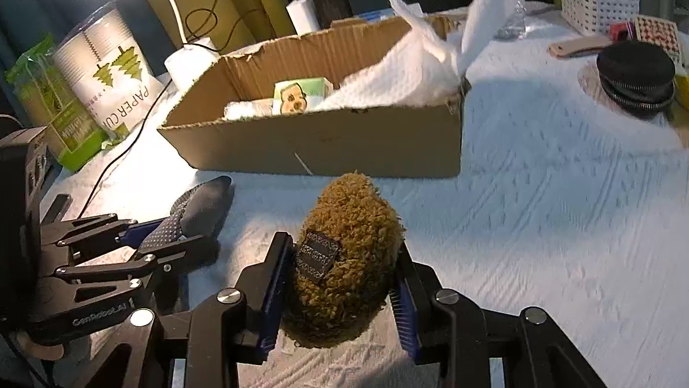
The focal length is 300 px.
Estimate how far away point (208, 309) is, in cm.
6.9
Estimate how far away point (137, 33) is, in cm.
56.9
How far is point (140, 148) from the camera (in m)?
0.388
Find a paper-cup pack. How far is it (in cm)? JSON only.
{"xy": [106, 69], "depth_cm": 37.5}
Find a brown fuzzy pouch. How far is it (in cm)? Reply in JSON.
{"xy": [346, 256], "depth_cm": 9.4}
